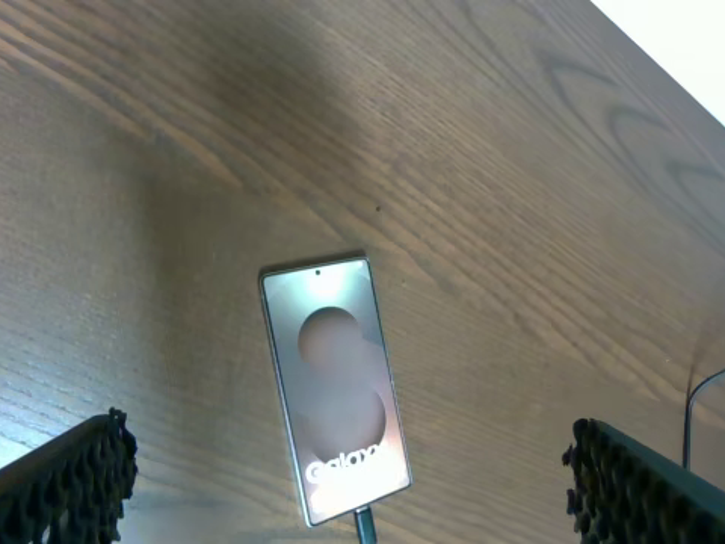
For pixel (385, 330) and pixel (162, 144), which is farther from the camera?
=> pixel (385, 330)
How far back from the lens is pixel (147, 378)?
=> 28.1 cm
Check whether pixel (221, 295) lies at a greater depth than pixel (550, 443). Write 1 for yes and 0 for no.
=> 0
How distant is pixel (550, 443) from pixel (385, 330)?
=> 18.6 cm
Out of pixel (535, 200) and pixel (630, 150), which is closer in?
=> pixel (535, 200)
Calculate the distance from pixel (221, 295) to pixel (535, 200).
=> 28.6 cm
